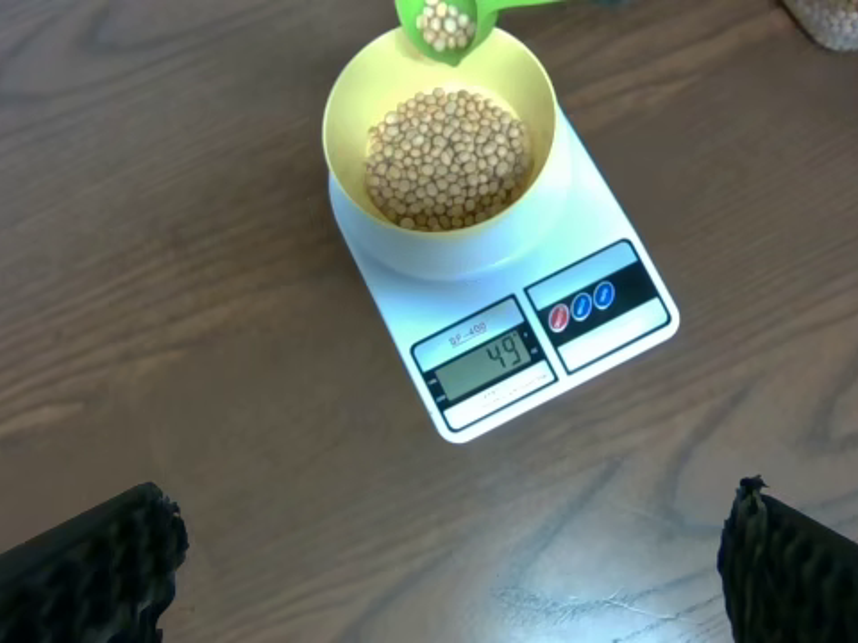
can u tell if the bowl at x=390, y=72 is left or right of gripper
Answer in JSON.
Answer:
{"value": "left"}
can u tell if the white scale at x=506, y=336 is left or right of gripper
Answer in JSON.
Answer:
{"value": "right"}
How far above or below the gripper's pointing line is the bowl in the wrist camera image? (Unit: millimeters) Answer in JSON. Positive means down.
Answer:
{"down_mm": -56}
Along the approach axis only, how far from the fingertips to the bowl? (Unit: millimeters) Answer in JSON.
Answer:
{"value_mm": 274}
